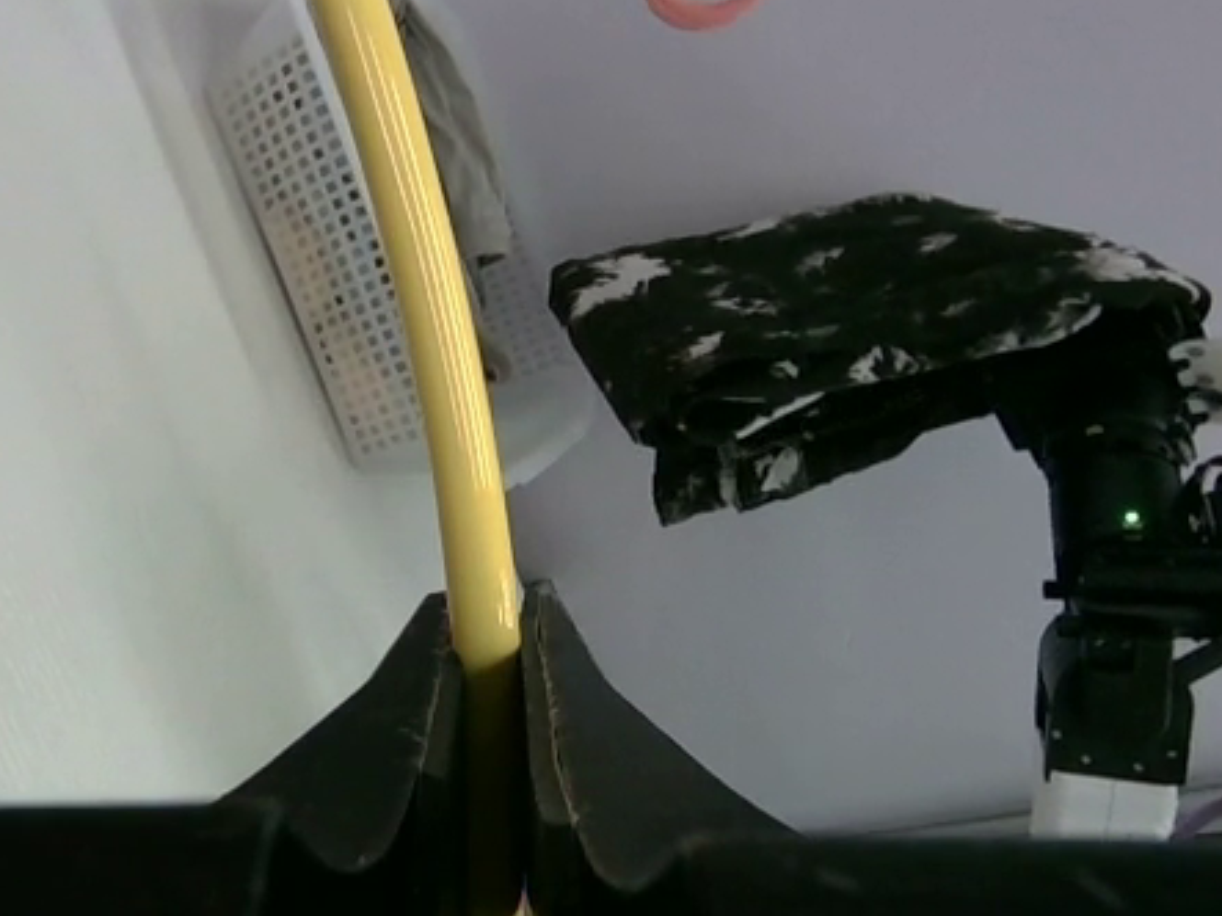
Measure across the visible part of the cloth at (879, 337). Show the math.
Actual size ≈ 28.3 cm
Endpoints: (606, 396), (1177, 274)
Size in pixels = √((1177 - 606)² + (396 - 274)²) = 584 px
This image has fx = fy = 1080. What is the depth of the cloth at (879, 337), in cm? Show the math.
Depth = focal length × actual size / size in pixels = 1080 × 28.3 / 584 = 52.3 cm
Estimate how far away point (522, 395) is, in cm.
86.3
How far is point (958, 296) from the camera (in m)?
0.549
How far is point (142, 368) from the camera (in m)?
0.568
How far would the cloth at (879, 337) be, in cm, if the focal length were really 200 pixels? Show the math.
Depth = focal length × actual size / size in pixels = 200 × 28.3 / 584 = 9.7 cm
